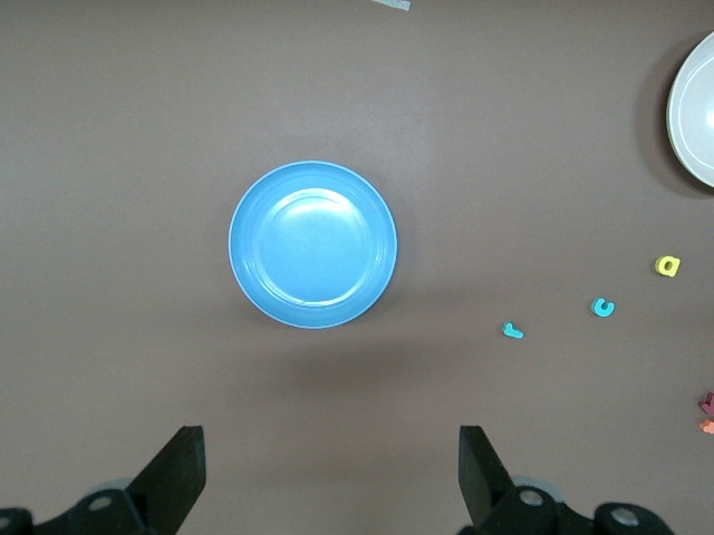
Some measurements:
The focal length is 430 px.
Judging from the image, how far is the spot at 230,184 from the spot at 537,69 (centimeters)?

39.0 centimeters

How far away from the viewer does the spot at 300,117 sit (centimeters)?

51.0 centimeters

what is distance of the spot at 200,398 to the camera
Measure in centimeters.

55.5 centimeters

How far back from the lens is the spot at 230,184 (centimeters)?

51.9 centimeters

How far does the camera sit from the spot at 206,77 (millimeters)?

501 millimeters

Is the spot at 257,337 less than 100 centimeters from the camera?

yes

